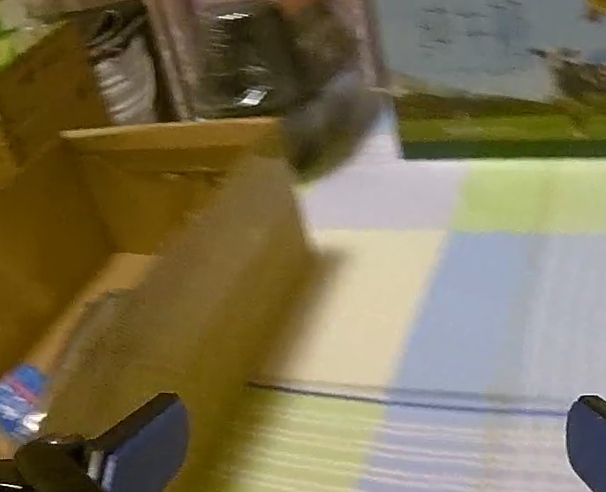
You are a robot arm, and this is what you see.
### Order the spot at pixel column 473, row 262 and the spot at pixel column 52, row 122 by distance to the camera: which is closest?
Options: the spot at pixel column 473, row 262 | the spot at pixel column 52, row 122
the spot at pixel column 473, row 262

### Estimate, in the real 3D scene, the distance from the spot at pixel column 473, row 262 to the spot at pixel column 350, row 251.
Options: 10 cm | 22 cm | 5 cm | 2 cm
10 cm

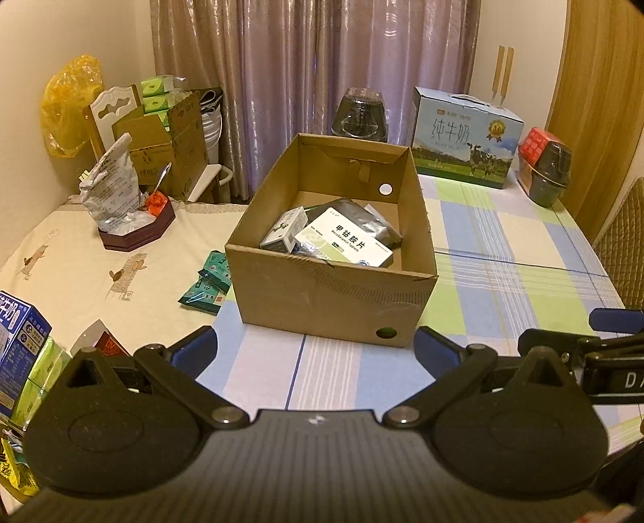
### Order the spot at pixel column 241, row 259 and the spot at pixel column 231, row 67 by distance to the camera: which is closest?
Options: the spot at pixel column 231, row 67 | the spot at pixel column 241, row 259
the spot at pixel column 241, row 259

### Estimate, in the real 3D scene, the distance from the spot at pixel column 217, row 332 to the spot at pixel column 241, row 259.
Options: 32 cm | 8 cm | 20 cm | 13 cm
13 cm

